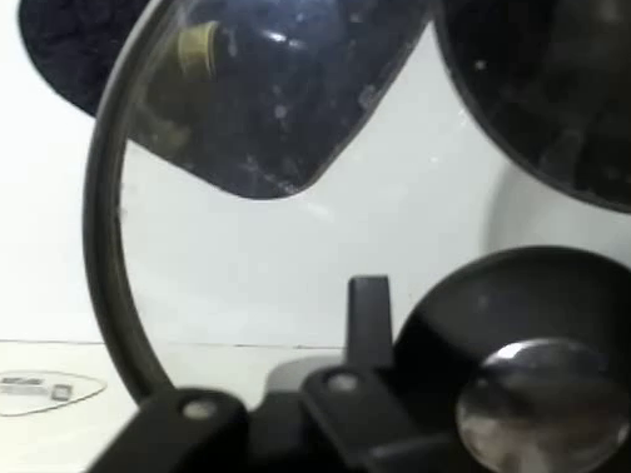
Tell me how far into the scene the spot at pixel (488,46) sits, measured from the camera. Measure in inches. approximately 7.6 in
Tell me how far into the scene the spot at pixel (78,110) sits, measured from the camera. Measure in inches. approximately 17.7 in
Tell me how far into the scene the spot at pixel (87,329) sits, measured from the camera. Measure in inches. approximately 21.0 in
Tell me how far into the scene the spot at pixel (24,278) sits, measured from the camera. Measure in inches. approximately 20.3 in
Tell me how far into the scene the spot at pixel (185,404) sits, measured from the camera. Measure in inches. approximately 4.6 in
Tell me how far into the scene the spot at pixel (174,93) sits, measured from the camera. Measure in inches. approximately 7.6 in
